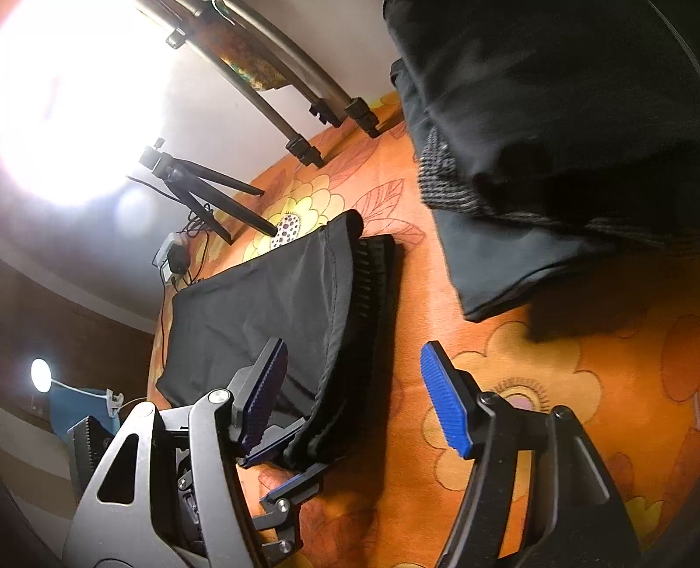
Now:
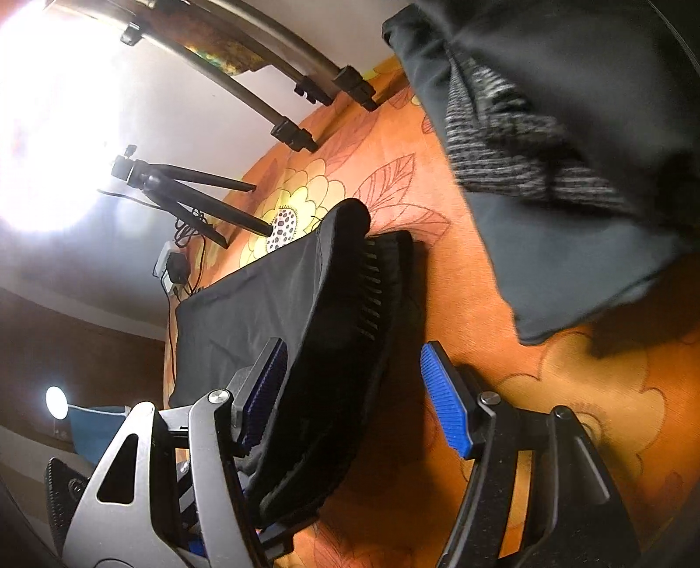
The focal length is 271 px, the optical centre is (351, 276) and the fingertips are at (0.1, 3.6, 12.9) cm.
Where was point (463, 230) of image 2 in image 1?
[434, 241]
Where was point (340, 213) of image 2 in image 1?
[347, 222]
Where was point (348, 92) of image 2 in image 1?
[356, 120]
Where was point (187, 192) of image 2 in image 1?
[205, 187]
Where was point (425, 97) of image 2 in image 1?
[415, 135]
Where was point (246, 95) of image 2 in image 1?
[268, 109]
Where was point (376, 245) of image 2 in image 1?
[367, 245]
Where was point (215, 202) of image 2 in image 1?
[229, 200]
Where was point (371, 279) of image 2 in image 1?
[363, 271]
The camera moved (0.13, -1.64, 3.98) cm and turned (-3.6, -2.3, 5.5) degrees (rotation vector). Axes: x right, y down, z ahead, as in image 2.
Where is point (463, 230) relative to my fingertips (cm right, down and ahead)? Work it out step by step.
Match in image 1: (434, 241)
Lens distortion: too large to triangulate
Depth by eye ≈ 13.4 cm
Right of the camera ≈ 6.0 cm
Down from the camera ≈ -2.5 cm
From the fingertips = (right, down, depth) − fingertips = (6.0, -2.5, 13.4) − (0.1, 3.6, 12.9) = (5.9, -6.1, 0.5) cm
Between the fingers? no
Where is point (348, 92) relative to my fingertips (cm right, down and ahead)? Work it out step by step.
Match in image 1: (356, 120)
Lens distortion: too large to triangulate
Depth by eye ≈ 20.7 cm
Right of the camera ≈ -0.3 cm
Down from the camera ≈ -17.0 cm
From the fingertips = (right, down, depth) − fingertips = (-0.3, -17.0, 20.7) − (0.1, 3.6, 12.9) = (-0.4, -20.6, 7.8) cm
Between the fingers? no
